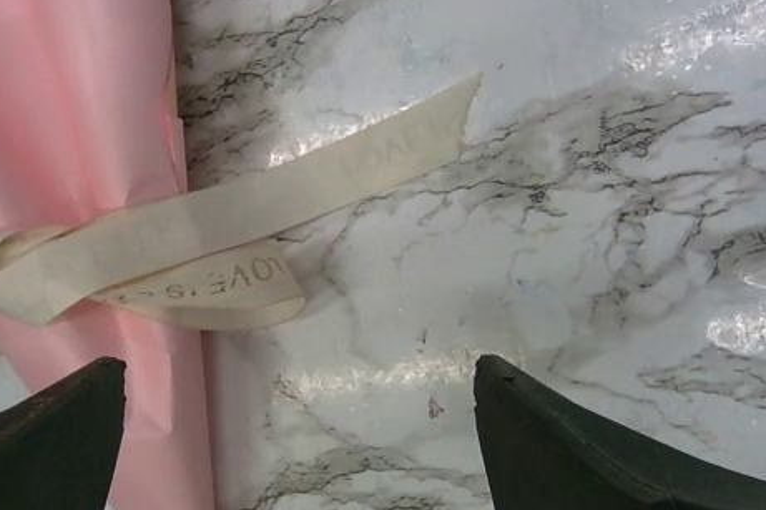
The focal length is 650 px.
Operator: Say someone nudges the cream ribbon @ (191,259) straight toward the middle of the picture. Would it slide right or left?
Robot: right
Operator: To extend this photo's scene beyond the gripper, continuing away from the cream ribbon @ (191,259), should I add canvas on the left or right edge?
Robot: right
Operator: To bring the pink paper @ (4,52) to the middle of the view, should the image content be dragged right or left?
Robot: right
